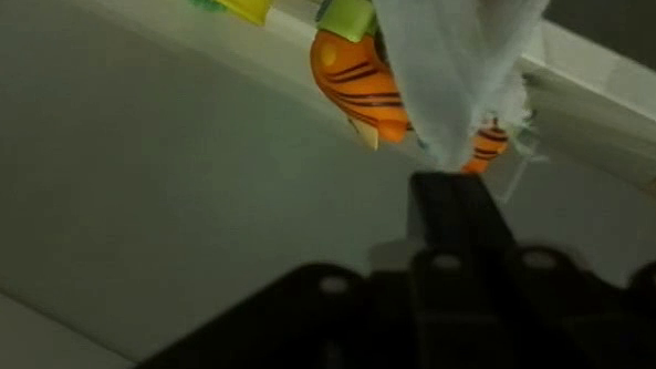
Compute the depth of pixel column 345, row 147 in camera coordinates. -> ~75.2 cm.
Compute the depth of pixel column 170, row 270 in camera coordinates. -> ~76.4 cm.
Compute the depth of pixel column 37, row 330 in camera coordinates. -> ~70.8 cm.
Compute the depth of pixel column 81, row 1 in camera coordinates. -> ~74.3 cm.
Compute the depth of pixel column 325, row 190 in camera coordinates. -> ~75.7 cm.
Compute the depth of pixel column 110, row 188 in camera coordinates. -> ~76.0 cm.
